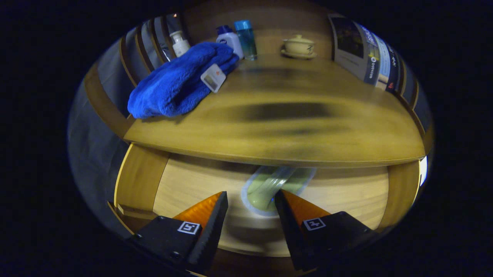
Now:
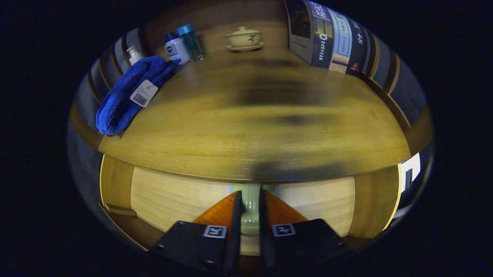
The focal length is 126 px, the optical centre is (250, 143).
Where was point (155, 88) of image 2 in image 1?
[223, 76]
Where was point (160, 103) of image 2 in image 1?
[242, 90]
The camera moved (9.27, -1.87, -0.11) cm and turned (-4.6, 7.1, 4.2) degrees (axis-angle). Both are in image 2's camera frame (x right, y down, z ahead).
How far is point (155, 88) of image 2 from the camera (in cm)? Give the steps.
Same point in image 1: (223, 76)
Lens distortion: too large to triangulate
Depth ≈ 14.8 cm
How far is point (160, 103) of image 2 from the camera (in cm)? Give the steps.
Same point in image 1: (242, 90)
Lens distortion: too large to triangulate
Depth ≈ 13.3 cm
